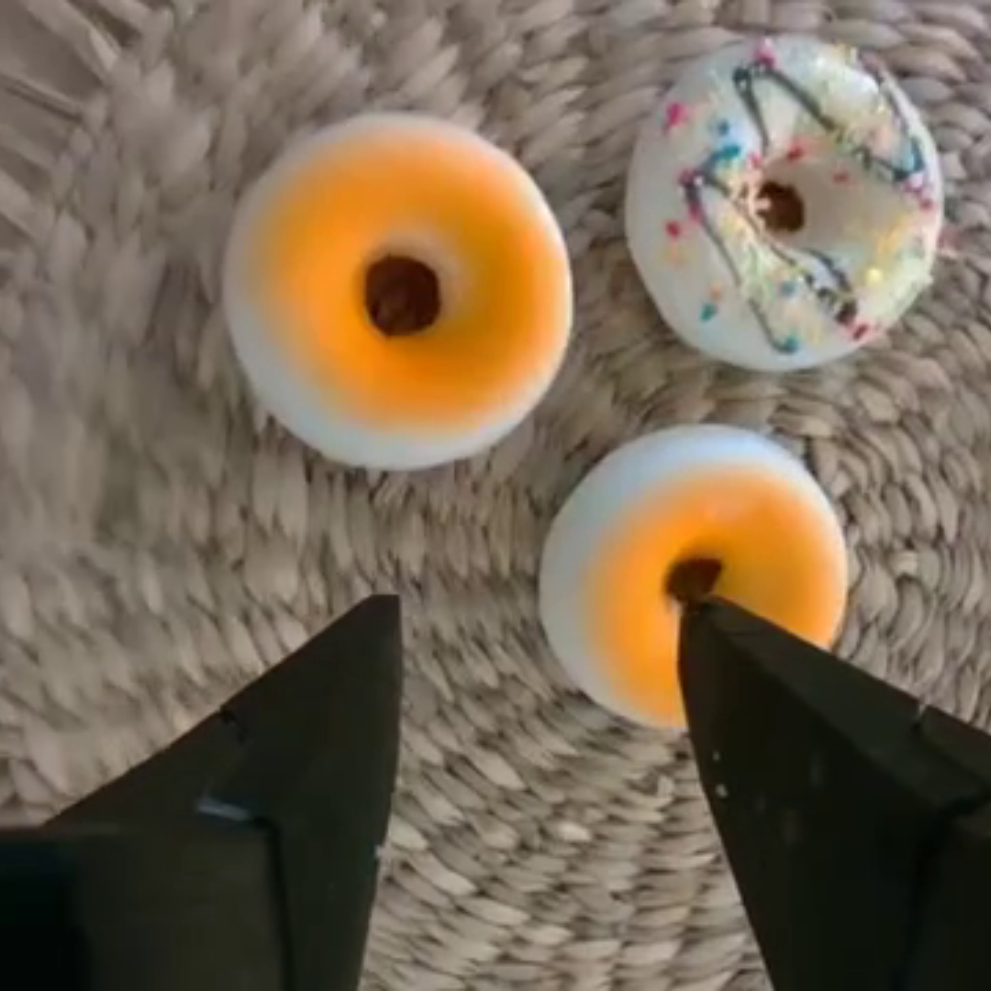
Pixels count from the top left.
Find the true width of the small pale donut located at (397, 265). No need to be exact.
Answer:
2 inches
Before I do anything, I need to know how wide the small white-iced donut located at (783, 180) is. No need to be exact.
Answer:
2 inches
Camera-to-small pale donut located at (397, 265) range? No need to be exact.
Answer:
5 inches
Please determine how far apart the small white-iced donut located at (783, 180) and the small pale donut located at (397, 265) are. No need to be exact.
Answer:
2 inches
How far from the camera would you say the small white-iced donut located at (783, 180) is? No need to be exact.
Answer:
5 inches
